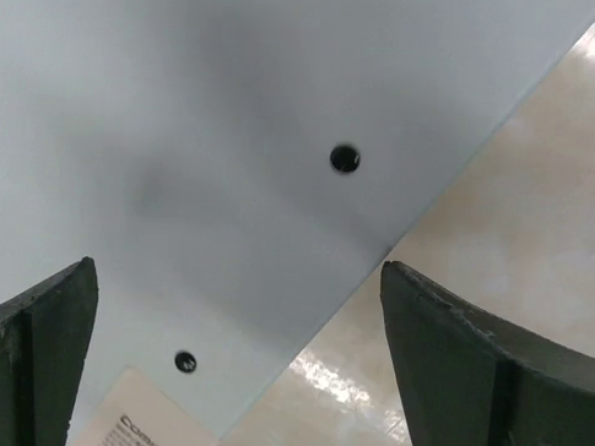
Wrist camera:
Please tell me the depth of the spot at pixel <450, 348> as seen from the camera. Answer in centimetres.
10.4 cm.
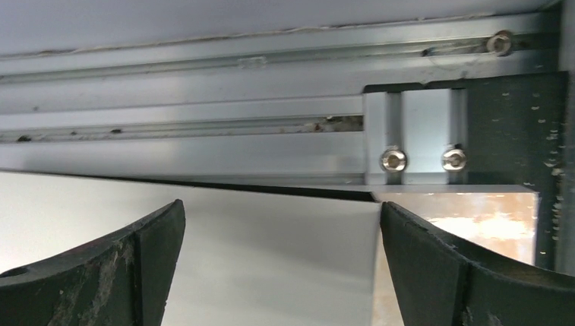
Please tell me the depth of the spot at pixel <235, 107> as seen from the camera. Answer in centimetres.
17.9 cm.
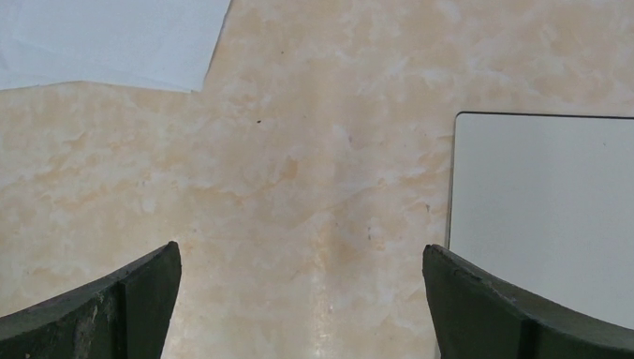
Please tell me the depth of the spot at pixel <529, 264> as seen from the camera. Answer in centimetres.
30.6 cm.
